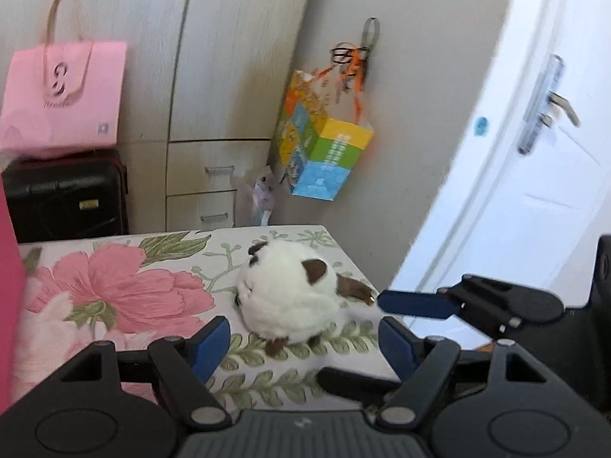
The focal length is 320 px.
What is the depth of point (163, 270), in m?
0.270
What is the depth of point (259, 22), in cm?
74.5
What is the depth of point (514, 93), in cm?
40.8
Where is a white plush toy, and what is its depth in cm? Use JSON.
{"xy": [288, 299], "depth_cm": 20.5}
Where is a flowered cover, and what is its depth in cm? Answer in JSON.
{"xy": [132, 290], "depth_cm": 24.2}
